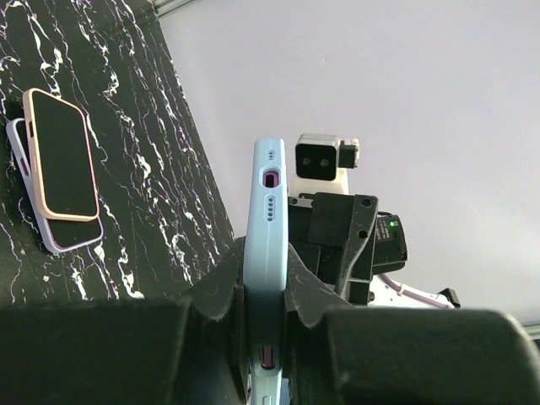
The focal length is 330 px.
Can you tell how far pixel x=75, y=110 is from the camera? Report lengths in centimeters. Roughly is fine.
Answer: About 41 cm.
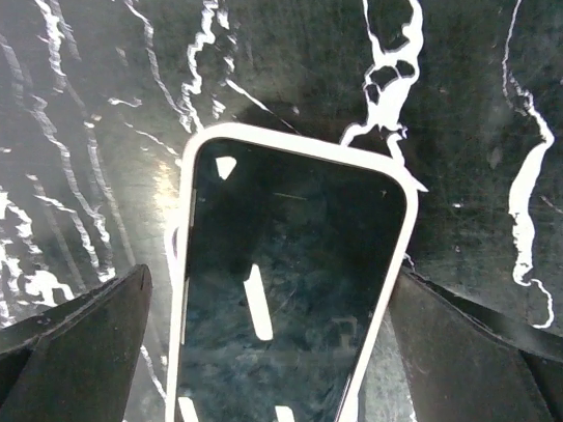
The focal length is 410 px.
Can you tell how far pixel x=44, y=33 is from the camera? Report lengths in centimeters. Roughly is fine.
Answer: About 16 cm.
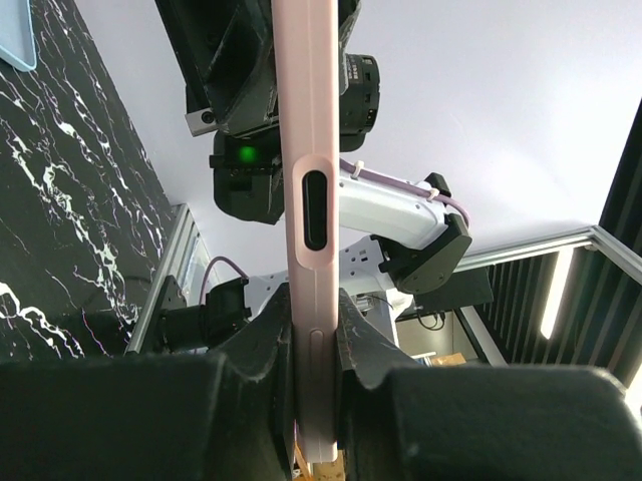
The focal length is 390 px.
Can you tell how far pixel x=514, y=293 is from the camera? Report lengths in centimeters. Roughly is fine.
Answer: About 403 cm.
